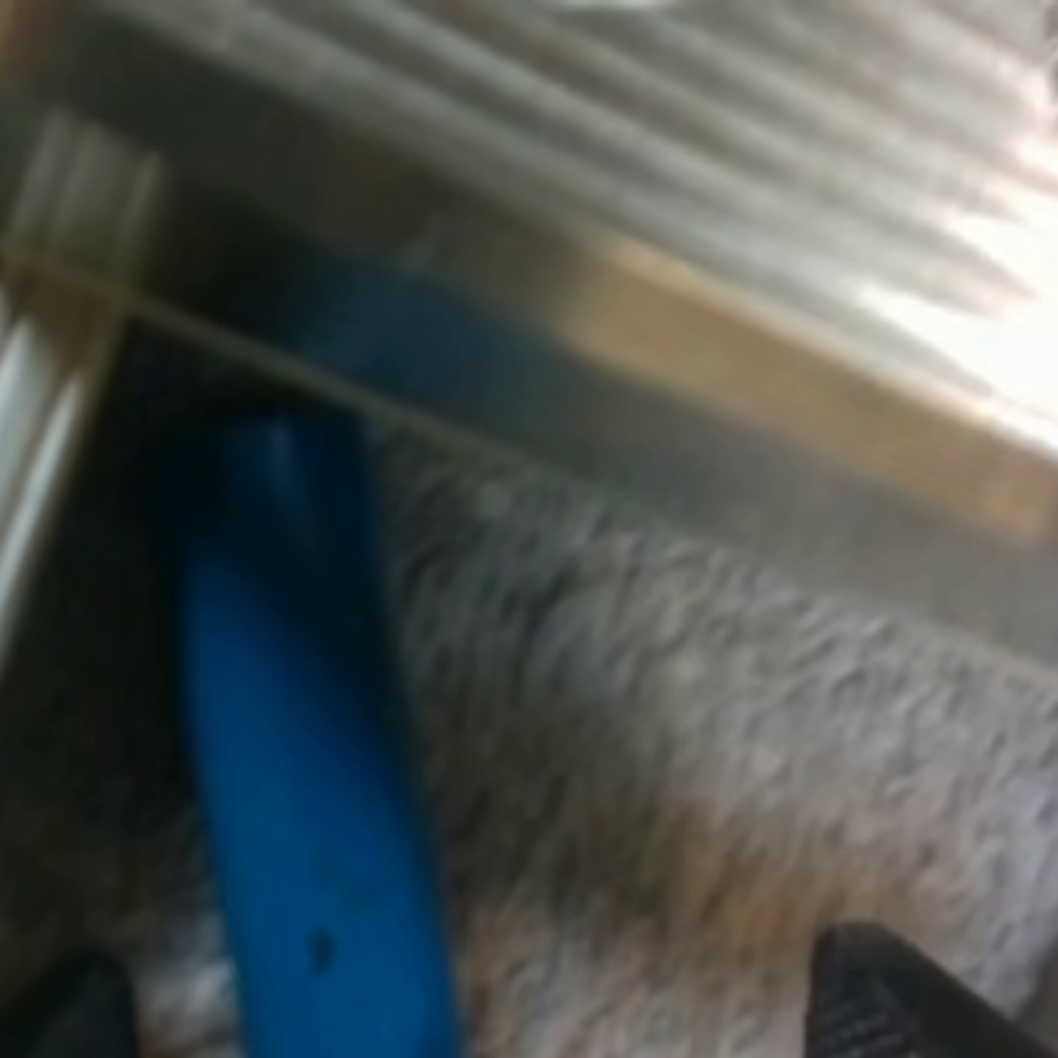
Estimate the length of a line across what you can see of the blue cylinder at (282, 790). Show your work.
Physical span ≈ 1.6 cm
Edge pixels: (201, 804), (408, 770)
Span in the image = √((408 − 201)² + (804 − 770)²) = 210 px
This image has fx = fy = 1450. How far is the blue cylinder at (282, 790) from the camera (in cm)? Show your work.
Depth = focal length × physical span ÷ span in the image = 1450 × 1.6 ÷ 210 = 11.0 cm
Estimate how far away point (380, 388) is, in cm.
9.5
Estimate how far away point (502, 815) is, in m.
0.131
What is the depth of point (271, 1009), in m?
0.111
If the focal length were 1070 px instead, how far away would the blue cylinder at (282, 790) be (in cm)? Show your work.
Depth = focal length × physical span ÷ span in the image = 1070 × 1.6 ÷ 210 = 8.2 cm
